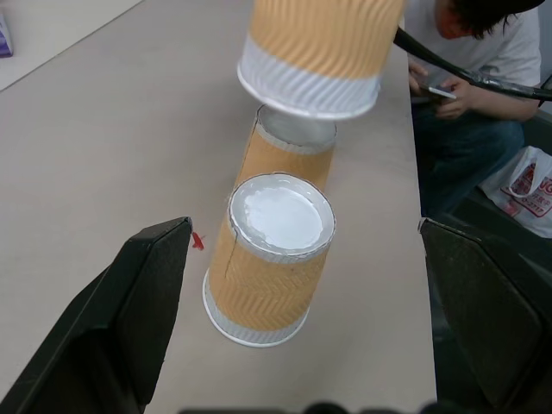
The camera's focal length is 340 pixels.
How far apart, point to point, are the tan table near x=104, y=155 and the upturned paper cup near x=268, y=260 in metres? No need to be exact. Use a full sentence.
The 3D distance between the tan table near x=104, y=155 and the upturned paper cup near x=268, y=260 comes to 0.19 m.
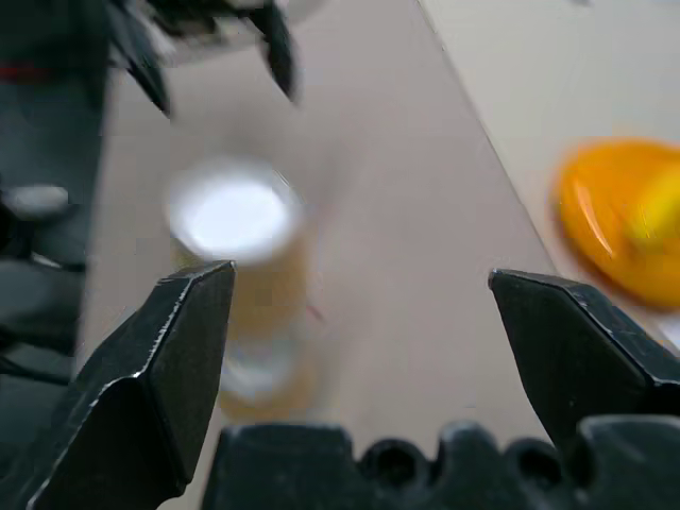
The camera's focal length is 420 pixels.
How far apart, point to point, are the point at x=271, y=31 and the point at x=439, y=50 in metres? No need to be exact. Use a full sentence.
The 3D distance between the point at x=271, y=31 and the point at x=439, y=50 comes to 0.33 m.
